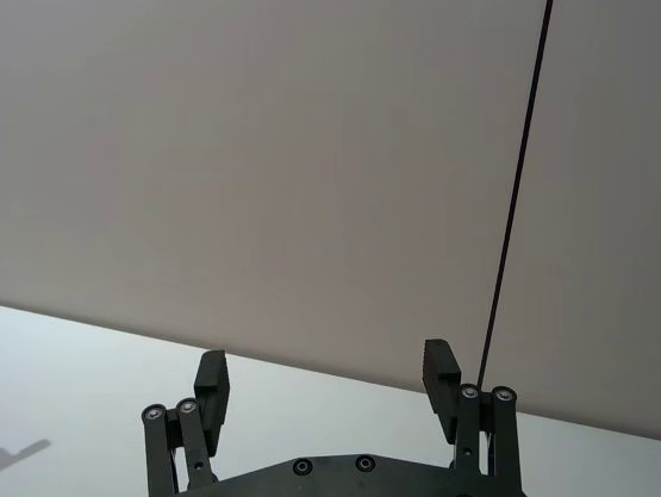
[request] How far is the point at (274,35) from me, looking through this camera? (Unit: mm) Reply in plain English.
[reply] The point at (274,35) appears at a camera distance of 429 millimetres.
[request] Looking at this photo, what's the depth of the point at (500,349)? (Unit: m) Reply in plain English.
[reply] From where the picture was taken, the point at (500,349) is about 0.46 metres away.
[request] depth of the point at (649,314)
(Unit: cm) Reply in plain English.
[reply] Measured from the camera, the point at (649,314) is 42 centimetres away.
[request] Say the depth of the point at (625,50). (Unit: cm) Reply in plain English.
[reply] From the lens, the point at (625,50) is about 37 centimetres away.
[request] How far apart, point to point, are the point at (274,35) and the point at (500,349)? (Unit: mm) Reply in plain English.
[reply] Measured in 3D, the distance from the point at (274,35) to the point at (500,349) is 370 millimetres.
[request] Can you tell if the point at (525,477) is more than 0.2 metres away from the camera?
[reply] yes
